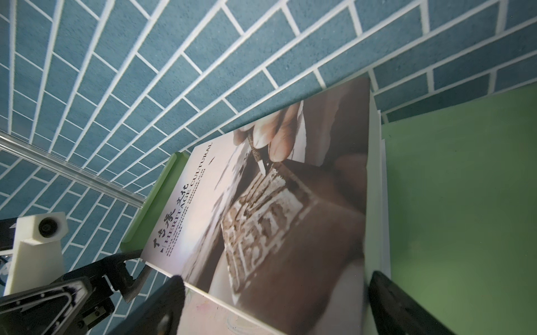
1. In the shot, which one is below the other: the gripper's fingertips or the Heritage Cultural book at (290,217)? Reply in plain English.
In the shot, the gripper's fingertips are below the Heritage Cultural book at (290,217).
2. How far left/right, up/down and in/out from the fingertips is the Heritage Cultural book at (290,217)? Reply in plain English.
About 1.3 centimetres to the right, 0.9 centimetres up and 3.7 centimetres forward.
